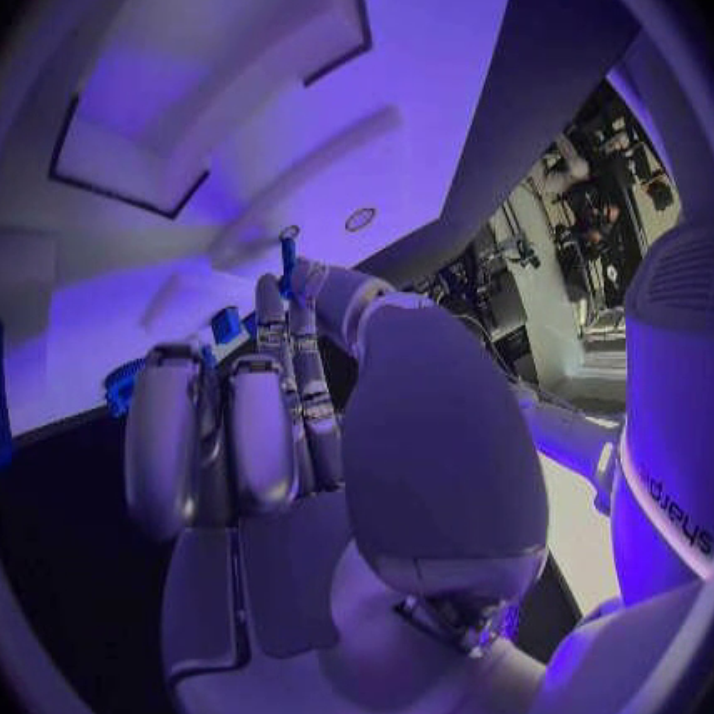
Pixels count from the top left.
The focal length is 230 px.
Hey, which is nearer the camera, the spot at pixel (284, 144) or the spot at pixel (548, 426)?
the spot at pixel (284, 144)
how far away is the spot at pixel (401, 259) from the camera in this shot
326 mm
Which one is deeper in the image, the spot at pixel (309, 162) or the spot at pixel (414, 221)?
the spot at pixel (414, 221)
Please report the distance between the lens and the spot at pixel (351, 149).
83 mm
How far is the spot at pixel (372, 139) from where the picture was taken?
82 mm
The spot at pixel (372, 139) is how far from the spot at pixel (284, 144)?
39 mm
